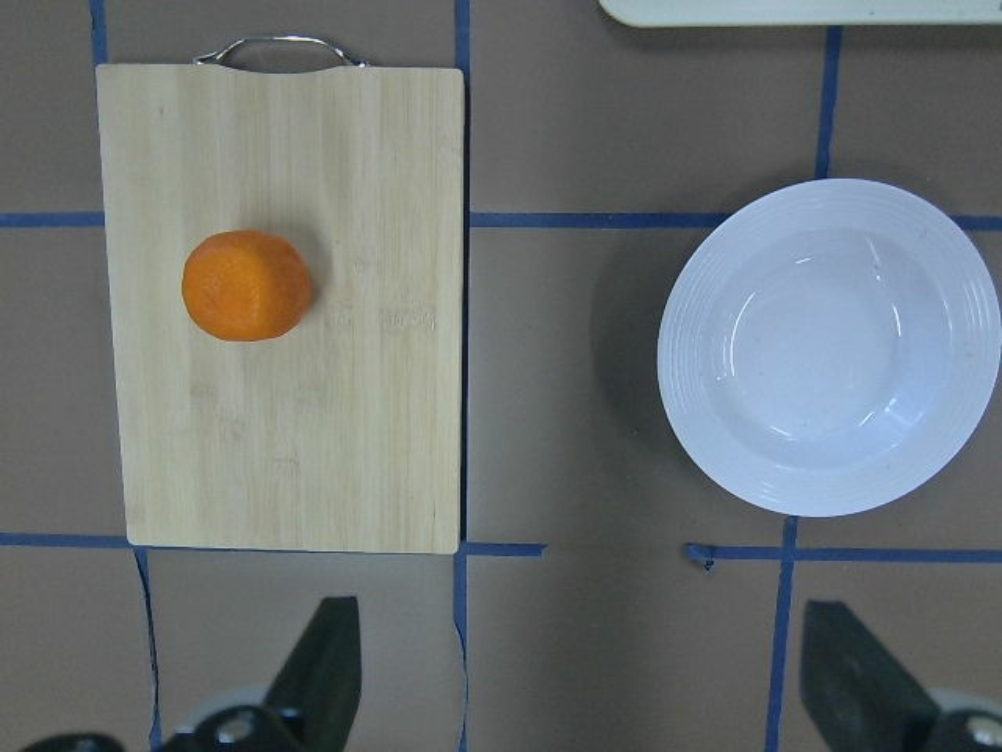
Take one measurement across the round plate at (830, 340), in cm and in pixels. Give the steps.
Real span ≈ 22.2 cm
Edge pixels: (756, 201), (902, 494)
Span in the image = √((902 - 756)² + (494 - 201)²) = 327 px
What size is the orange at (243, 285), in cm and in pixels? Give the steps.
Real span ≈ 7.6 cm
Edge pixels: (182, 285), (310, 285)
Span in the image = 310 - 182 = 128 px
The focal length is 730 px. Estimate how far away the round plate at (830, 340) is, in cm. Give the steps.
Distance from the camera = focal length × real span / span in the image = 730 × 22.2 / 327 = 49.6 cm
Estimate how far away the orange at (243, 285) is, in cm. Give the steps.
Distance from the camera = focal length × real span / span in the image = 730 × 7.6 / 128 = 43.3 cm
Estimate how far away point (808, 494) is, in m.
0.492
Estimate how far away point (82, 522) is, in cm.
54.3
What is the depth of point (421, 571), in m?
0.541
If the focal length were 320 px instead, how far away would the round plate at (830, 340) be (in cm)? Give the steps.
Distance from the camera = focal length × real span / span in the image = 320 × 22.2 / 327 = 21.7 cm
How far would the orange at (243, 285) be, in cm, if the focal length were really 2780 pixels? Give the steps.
Distance from the camera = focal length × real span / span in the image = 2780 × 7.6 / 128 = 165.1 cm
